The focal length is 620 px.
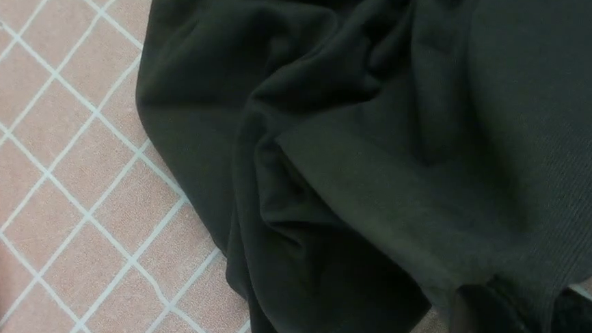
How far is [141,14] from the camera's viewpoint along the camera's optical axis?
372 mm

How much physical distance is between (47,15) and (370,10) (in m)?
0.210

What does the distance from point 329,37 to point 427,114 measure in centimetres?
7.1

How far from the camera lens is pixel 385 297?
0.938 feet

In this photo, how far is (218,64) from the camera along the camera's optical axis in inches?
12.76

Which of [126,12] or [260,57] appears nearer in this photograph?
[260,57]

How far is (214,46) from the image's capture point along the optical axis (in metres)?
0.320

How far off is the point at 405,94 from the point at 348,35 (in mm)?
40

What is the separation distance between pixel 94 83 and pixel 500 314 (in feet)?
1.059

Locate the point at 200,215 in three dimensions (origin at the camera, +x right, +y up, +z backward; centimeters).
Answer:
(-5.1, -2.6, -32.8)

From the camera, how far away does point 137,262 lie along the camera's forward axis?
353 millimetres

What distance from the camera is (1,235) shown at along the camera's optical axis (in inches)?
14.88

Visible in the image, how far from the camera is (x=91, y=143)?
0.371 m

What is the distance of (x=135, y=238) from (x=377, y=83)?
6.45 inches

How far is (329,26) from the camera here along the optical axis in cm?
31.9

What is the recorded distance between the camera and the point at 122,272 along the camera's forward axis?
0.355 m

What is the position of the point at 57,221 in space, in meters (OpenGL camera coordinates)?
(-0.144, -0.033, -0.370)

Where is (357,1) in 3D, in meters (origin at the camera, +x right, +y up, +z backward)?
(0.032, 0.085, -0.322)

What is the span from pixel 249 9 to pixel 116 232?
0.493 ft

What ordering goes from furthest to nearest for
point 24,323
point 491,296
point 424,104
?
point 24,323, point 424,104, point 491,296

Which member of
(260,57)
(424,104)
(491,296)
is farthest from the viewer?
(260,57)

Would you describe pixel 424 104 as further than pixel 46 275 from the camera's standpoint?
No

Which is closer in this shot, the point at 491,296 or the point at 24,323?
the point at 491,296
